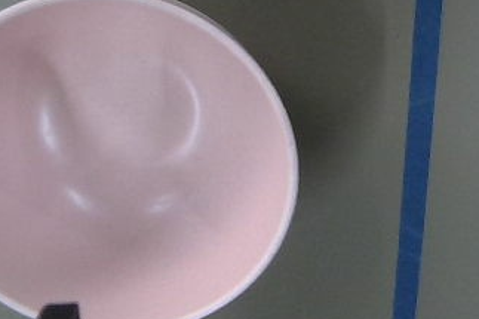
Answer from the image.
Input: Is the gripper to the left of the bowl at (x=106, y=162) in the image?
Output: no
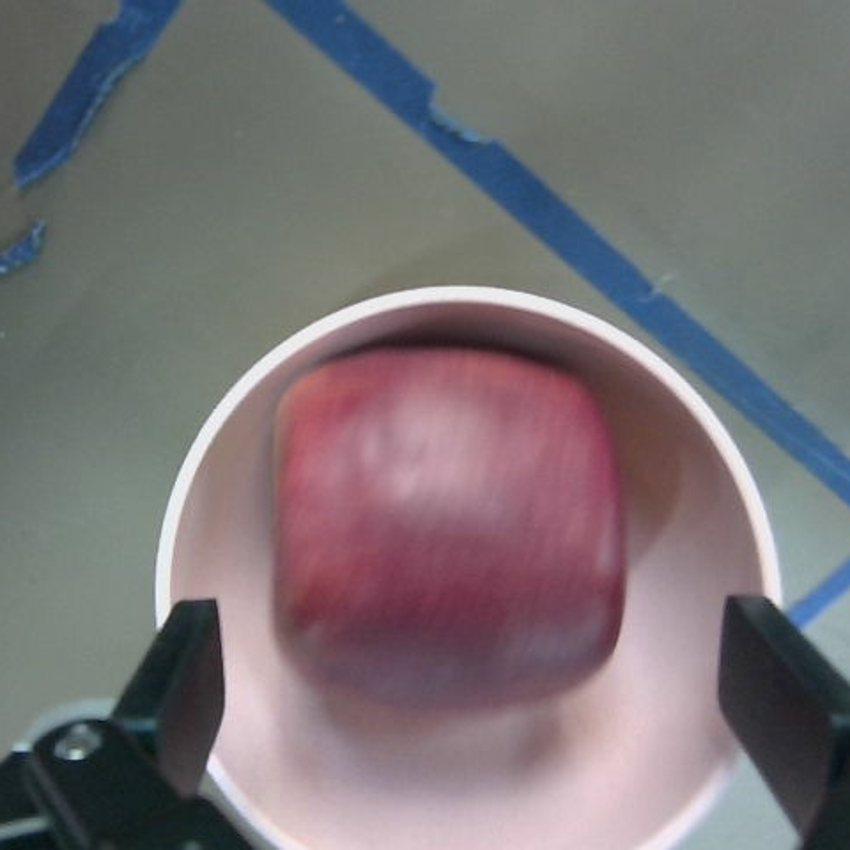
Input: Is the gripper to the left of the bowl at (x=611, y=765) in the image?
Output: yes
